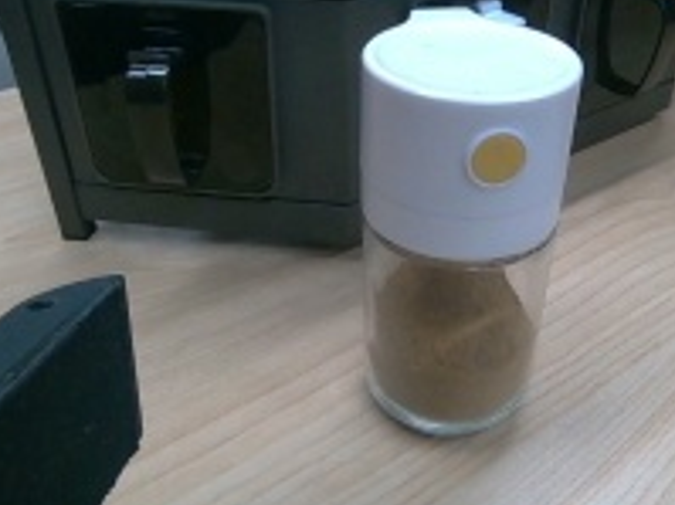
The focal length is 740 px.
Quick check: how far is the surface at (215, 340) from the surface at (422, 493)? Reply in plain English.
I'd say 12.5 cm.
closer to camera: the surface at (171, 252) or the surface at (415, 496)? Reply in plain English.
That would be the surface at (415, 496).
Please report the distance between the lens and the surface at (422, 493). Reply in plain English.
The depth is 27.2 cm.
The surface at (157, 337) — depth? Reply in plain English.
It's 34.9 cm away.
